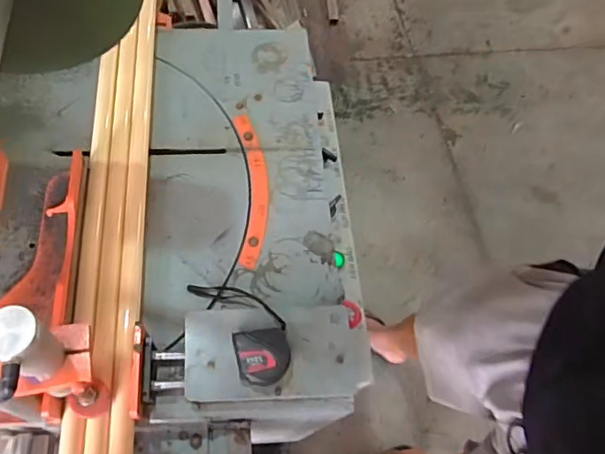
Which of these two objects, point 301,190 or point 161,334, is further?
point 301,190

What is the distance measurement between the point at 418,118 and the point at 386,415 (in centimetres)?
93.8

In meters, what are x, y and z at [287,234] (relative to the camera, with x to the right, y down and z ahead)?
(-0.024, 0.010, 0.770)

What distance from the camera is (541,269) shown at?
2.454 ft

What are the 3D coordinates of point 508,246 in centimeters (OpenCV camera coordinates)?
(58.8, 5.1, 165.0)

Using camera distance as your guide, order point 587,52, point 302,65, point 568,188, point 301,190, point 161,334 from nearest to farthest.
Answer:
point 161,334 < point 301,190 < point 302,65 < point 568,188 < point 587,52

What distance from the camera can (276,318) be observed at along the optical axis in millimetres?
668

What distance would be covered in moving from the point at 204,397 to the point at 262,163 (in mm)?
342

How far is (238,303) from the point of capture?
2.317ft

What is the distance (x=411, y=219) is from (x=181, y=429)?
1.09 m

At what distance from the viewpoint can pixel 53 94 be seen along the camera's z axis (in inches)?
32.21

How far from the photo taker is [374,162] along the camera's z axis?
169.3cm

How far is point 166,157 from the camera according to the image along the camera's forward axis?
79.1cm

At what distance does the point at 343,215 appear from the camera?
2.971ft

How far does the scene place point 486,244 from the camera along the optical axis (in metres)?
1.65

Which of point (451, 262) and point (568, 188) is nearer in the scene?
point (451, 262)

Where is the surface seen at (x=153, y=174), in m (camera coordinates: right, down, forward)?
(-0.220, -0.077, 0.774)

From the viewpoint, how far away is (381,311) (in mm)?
1489

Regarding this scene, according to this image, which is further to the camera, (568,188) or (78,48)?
(568,188)

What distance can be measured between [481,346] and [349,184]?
36.87 inches

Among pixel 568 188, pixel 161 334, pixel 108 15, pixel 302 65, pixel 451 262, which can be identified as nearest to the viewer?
pixel 108 15

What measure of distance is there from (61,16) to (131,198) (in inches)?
10.93

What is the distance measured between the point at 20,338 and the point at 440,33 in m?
2.00
